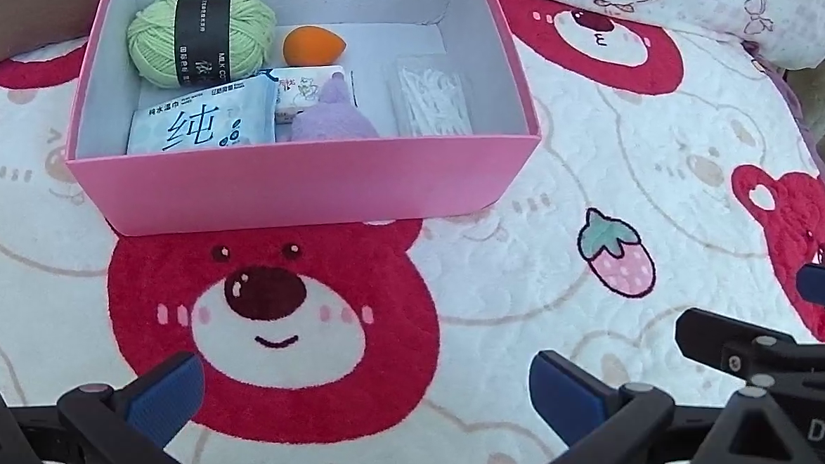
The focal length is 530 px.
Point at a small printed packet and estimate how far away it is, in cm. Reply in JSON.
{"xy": [304, 86], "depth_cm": 40.3}
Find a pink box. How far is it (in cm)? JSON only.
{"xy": [301, 184], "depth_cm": 32.0}
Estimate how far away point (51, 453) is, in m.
0.084
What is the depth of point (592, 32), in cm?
49.6
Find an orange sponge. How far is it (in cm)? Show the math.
Position in the image: (313, 47)
Opposite edges: (282, 46), (345, 46)
Span in pixels = 345 − 282 = 63 px
Real span ≈ 5.3 cm
Depth = focal length × real span ÷ span in pixels = 530 × 5.3 ÷ 63 = 44.6 cm
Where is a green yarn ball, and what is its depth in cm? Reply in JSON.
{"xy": [199, 36], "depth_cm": 36.5}
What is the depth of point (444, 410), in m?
0.327
